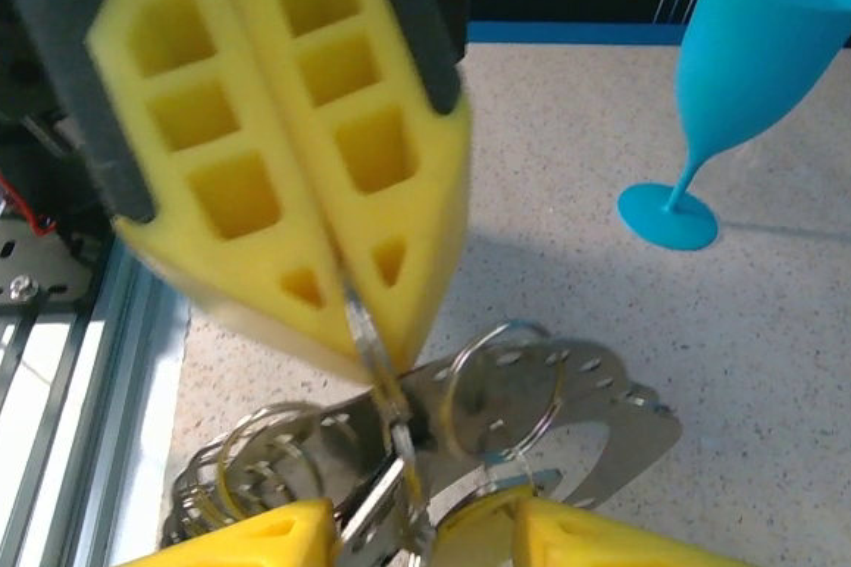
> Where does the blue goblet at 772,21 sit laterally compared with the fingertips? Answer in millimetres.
Taken left-right from the claw, the blue goblet at 772,21 is located 176 mm to the right.
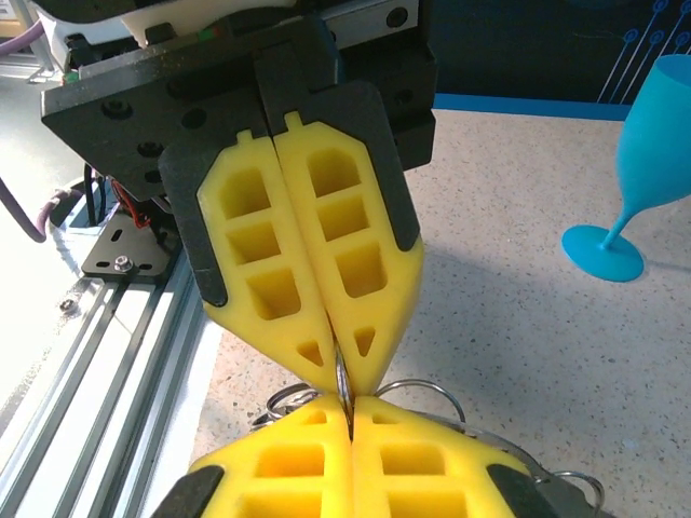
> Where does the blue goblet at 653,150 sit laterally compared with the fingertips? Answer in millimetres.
Taken left-right from the claw, the blue goblet at 653,150 is located 217 mm to the right.
